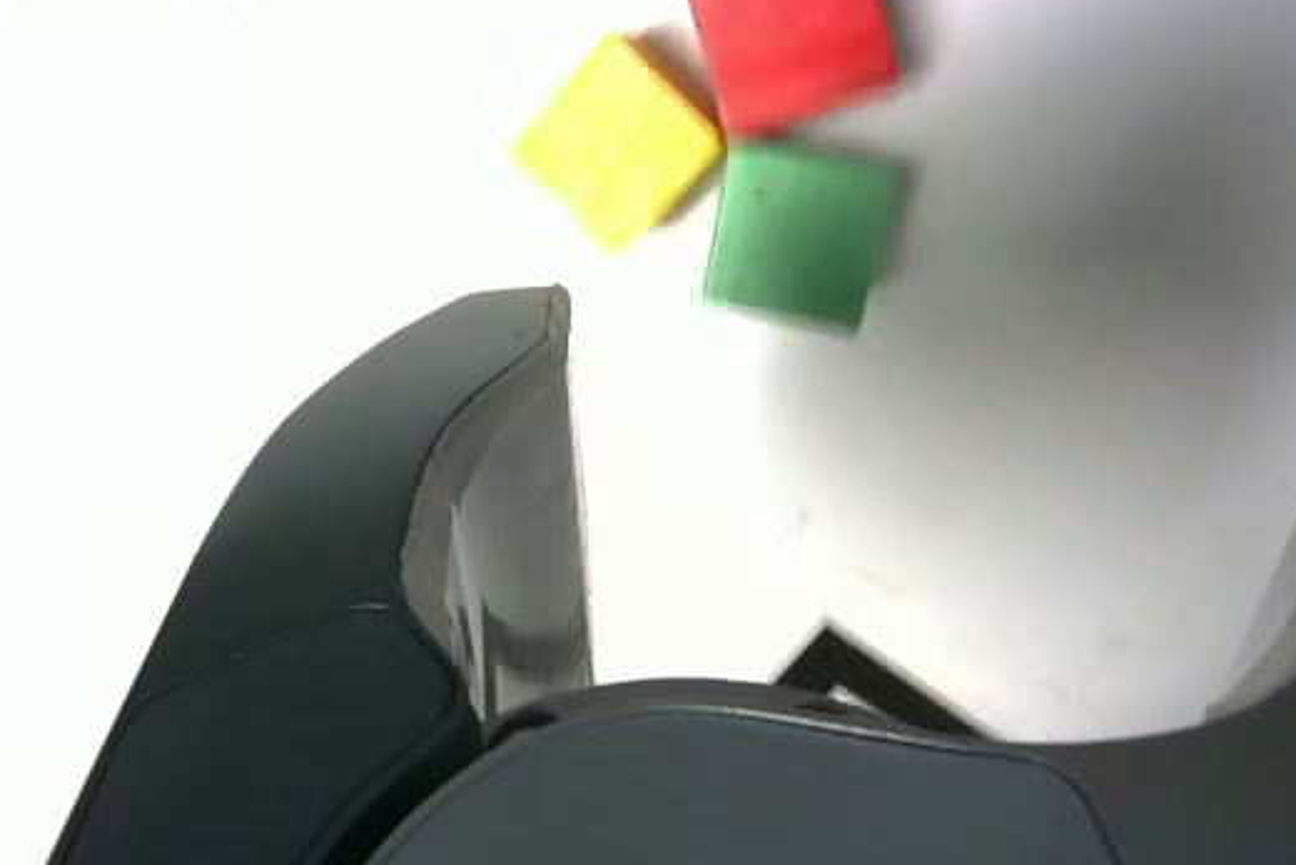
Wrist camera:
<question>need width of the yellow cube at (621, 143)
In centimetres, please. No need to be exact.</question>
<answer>~4 centimetres.</answer>
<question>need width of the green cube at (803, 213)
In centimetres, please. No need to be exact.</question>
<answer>~4 centimetres.</answer>
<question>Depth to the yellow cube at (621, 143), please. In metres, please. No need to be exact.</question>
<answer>~0.24 metres.</answer>
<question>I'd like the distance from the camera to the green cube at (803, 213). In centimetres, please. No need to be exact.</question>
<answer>~23 centimetres.</answer>
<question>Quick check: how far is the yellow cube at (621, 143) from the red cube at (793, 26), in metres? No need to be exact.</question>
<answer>~0.05 metres.</answer>
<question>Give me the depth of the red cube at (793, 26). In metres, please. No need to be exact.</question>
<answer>~0.22 metres.</answer>
